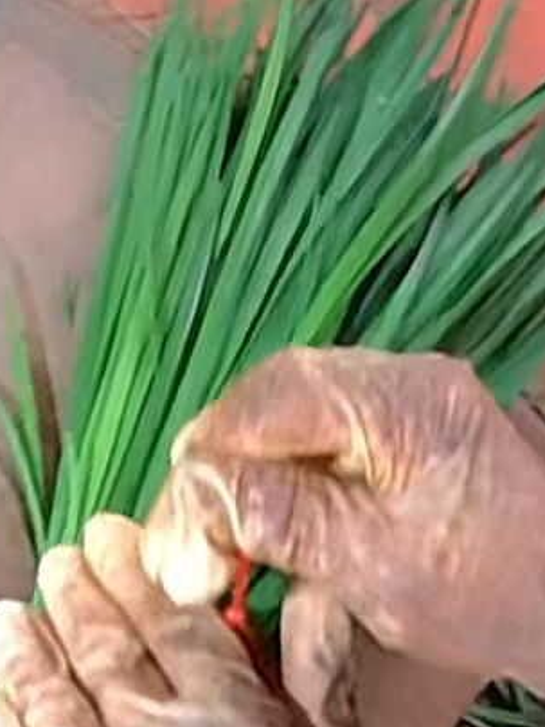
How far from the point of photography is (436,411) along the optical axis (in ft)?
0.862

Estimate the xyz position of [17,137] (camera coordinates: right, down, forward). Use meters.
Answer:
(-0.123, -0.108, 0.521)

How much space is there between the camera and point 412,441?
264 mm

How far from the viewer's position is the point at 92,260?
485 millimetres

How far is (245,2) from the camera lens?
1.771ft

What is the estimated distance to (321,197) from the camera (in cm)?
44.4

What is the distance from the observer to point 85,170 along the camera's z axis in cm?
50.9

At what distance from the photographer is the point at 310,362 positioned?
0.272 meters

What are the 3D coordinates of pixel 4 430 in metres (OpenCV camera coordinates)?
(-0.108, 0.026, 0.450)

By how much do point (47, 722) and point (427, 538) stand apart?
0.407ft

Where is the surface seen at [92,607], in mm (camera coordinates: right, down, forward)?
(-53, 70, 336)

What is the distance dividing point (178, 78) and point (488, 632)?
1.027 ft

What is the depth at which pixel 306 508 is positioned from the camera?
0.876 feet

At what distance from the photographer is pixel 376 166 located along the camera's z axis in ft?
1.488
